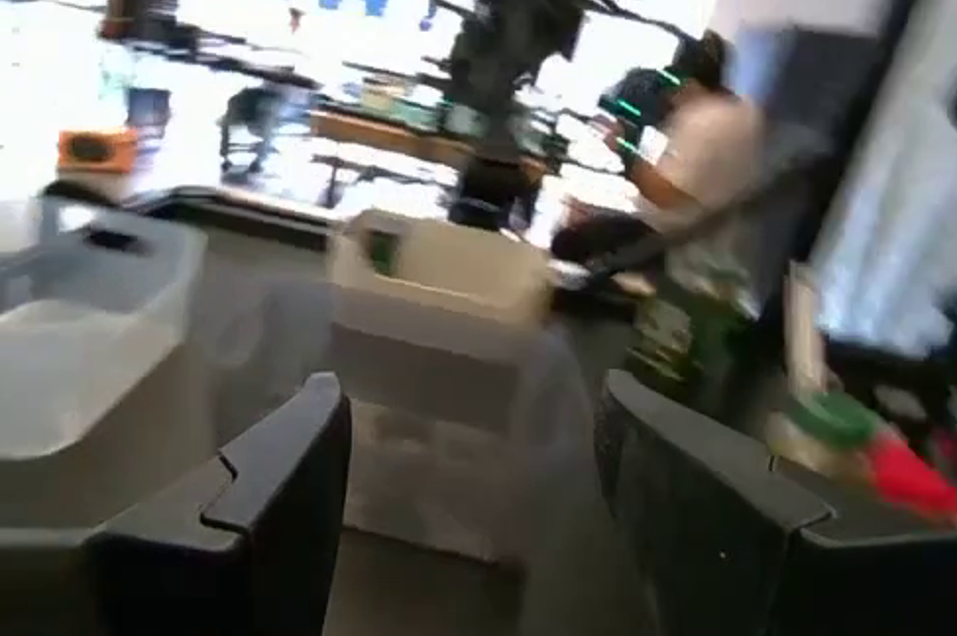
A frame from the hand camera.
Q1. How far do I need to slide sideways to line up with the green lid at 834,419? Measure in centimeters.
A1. That's 22.6 centimeters to the right.

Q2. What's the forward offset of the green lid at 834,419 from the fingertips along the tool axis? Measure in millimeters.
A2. Estimated 212 millimeters.

